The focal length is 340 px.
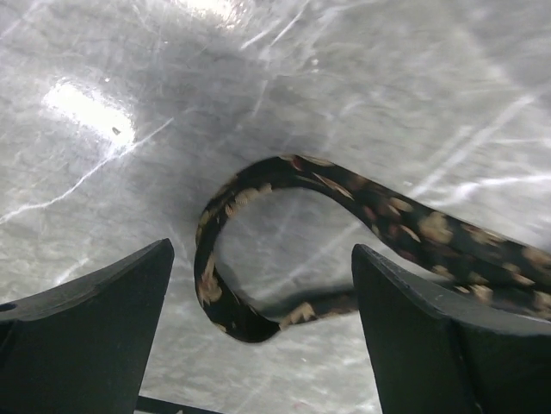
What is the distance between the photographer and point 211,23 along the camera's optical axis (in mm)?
160

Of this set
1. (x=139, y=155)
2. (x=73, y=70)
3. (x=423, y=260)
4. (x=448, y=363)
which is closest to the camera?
(x=448, y=363)

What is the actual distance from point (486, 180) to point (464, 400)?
0.699 feet

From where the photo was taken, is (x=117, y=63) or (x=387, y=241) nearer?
(x=117, y=63)

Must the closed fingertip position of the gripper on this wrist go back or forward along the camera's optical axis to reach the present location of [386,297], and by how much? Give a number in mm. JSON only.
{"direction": "back", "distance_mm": 46}

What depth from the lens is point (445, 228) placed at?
0.24 meters

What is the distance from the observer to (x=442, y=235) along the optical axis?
0.24 metres

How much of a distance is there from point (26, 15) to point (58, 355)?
0.15 meters

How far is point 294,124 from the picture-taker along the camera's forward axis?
190mm

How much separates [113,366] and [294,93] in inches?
5.89

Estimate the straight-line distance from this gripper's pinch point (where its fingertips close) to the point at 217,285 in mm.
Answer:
68

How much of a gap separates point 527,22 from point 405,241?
0.15 metres

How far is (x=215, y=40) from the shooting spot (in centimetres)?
16.3

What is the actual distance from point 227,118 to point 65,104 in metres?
0.08

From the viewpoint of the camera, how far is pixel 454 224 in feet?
0.81

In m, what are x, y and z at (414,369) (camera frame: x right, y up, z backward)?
(0.035, -0.040, -0.083)

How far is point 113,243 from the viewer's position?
199 millimetres

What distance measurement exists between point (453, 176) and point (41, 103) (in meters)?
0.24

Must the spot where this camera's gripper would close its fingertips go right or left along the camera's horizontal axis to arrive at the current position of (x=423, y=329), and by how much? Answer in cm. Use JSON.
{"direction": "right", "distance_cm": 4.1}

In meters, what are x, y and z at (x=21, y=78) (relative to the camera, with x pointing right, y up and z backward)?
(-0.116, 0.060, -0.154)

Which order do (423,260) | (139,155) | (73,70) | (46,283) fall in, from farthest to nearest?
(423,260) → (46,283) → (139,155) → (73,70)

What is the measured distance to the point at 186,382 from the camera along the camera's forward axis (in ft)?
0.86

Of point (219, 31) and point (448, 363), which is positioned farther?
point (219, 31)

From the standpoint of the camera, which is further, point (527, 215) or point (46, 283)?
point (527, 215)

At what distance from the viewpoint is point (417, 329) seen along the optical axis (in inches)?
3.19

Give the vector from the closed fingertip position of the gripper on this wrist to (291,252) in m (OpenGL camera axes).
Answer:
(0.017, -0.011, -0.079)

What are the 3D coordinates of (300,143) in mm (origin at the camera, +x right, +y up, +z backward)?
(15, 38, -195)
